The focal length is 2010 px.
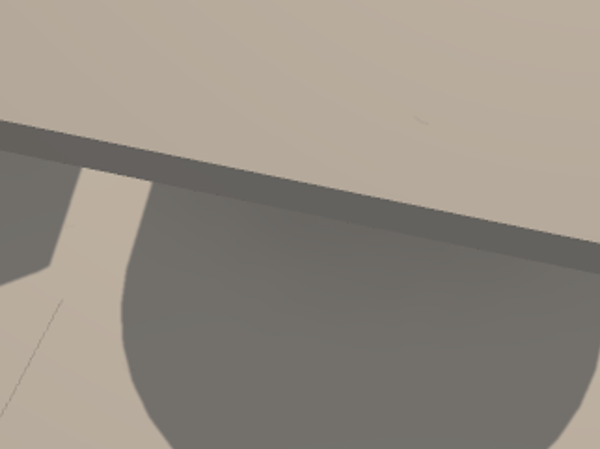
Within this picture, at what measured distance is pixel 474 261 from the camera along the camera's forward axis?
411 millimetres

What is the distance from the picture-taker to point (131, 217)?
420 mm

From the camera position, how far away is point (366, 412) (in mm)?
396

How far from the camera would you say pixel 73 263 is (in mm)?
416
